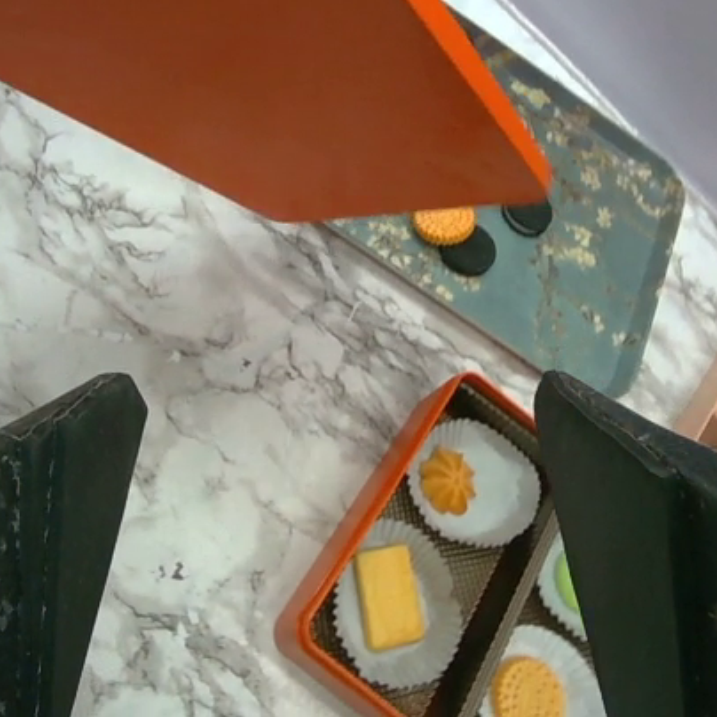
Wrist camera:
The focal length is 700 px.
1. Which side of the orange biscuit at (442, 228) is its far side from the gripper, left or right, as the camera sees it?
right
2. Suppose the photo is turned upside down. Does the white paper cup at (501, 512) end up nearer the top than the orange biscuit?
yes
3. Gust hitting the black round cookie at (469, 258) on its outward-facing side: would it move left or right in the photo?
left
